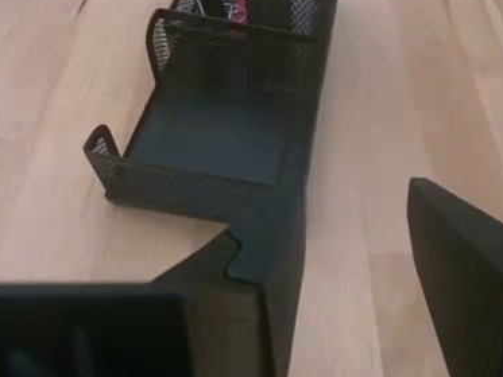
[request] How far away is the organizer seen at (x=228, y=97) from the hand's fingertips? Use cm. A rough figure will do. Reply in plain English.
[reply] About 19cm from the organizer seen at (x=228, y=97).
